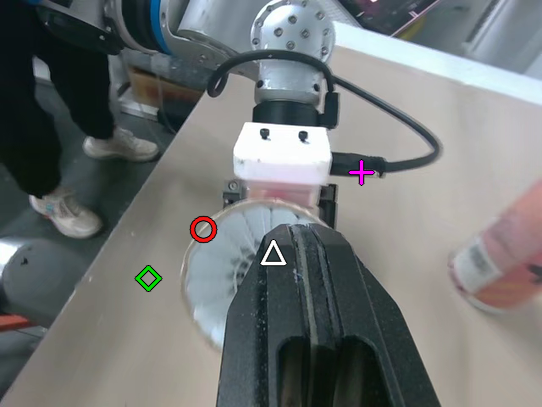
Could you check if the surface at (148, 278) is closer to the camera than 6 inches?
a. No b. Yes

a

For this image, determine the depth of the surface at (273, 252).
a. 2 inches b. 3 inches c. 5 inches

b

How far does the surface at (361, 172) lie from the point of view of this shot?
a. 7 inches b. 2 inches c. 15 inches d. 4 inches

a

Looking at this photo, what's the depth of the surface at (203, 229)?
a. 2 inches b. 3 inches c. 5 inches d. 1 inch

c

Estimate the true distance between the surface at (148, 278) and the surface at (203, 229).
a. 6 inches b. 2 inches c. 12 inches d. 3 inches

a

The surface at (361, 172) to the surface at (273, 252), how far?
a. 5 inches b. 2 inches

a

